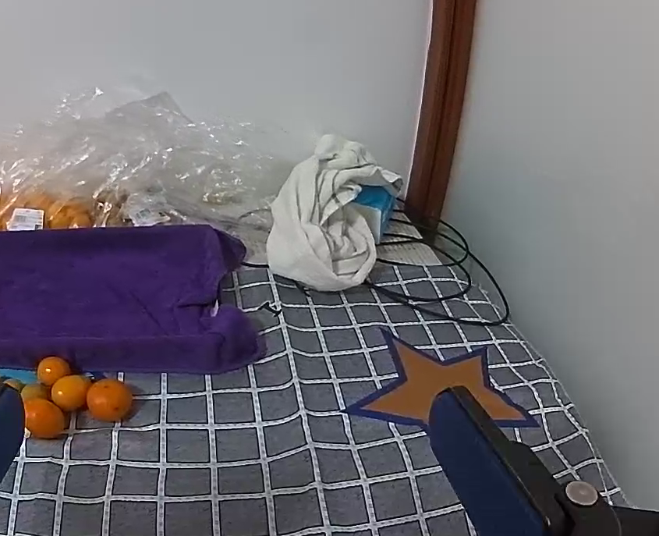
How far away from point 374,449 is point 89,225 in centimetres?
48.0

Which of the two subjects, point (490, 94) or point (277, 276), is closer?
point (277, 276)

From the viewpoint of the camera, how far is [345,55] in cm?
69.7

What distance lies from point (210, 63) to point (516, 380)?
0.583 m

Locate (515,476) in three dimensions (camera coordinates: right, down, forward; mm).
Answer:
(38, 40, 83)

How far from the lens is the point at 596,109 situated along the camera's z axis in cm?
46.3

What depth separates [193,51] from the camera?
62.4 cm

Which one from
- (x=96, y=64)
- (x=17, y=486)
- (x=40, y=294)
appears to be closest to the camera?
(x=17, y=486)

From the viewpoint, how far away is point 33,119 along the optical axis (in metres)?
0.589

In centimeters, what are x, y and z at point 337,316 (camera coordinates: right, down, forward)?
(1.0, 5.5, 54.9)

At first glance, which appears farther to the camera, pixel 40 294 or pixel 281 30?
pixel 281 30

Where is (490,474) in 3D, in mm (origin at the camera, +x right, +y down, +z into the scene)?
(35, 42, 90)

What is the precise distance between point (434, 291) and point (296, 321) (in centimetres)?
19.4

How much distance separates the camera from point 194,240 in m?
0.588

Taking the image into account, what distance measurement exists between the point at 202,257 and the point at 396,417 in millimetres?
301

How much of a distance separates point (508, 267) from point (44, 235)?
0.635 m

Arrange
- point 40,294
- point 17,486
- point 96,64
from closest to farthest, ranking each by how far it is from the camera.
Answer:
point 17,486
point 40,294
point 96,64

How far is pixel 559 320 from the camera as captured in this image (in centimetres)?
55.6

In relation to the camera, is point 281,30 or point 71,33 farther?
point 281,30

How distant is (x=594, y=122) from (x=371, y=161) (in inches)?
14.04

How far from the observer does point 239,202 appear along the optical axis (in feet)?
2.247

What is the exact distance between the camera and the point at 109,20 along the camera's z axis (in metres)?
0.558

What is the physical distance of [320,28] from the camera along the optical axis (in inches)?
26.07
